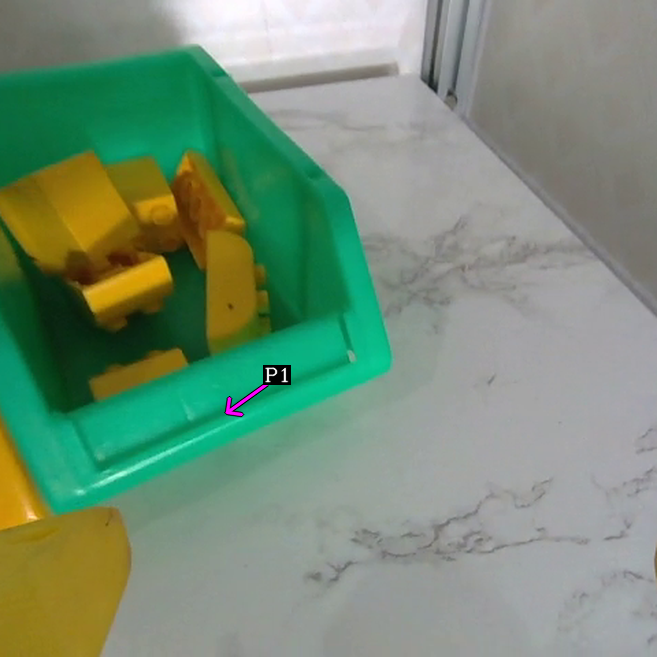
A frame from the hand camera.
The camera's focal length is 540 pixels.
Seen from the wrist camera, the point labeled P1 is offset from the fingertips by 2.2 inches to the left.
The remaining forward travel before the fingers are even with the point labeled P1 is 3.2 inches.
